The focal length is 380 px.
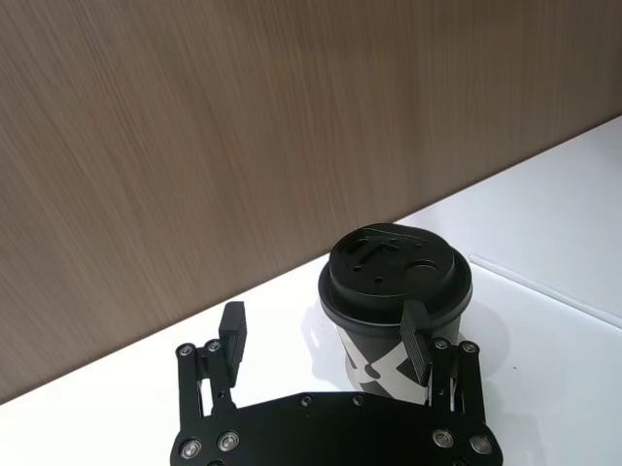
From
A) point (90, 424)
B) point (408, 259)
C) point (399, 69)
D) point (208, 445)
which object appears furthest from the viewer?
point (399, 69)

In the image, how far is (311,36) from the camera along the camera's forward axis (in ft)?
1.104

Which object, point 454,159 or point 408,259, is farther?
point 454,159

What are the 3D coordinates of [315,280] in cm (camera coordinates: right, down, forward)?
(0.3, 5.4, 39.3)

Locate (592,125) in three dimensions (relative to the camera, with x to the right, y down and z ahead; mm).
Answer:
(430, -156, 583)

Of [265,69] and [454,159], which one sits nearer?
[265,69]

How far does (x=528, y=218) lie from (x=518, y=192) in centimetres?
6.1

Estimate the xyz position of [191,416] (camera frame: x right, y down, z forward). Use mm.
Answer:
(-40, 63, 127)

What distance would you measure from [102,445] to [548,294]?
1.194 feet

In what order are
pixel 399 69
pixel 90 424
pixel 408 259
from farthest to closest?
1. pixel 399 69
2. pixel 90 424
3. pixel 408 259

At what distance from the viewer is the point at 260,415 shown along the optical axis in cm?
11.3

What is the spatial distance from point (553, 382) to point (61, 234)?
1.226ft

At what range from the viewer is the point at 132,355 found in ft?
1.118

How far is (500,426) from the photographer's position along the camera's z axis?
22.5cm

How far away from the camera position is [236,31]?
31.6 cm

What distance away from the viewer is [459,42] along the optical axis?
1.330ft

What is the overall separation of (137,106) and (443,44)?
30.8 centimetres

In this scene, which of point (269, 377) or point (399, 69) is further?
point (399, 69)

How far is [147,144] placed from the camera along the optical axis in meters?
0.314

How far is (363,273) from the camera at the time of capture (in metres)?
0.202

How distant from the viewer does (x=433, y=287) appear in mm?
187

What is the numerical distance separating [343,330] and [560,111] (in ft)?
1.675

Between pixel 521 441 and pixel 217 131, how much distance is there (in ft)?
1.025
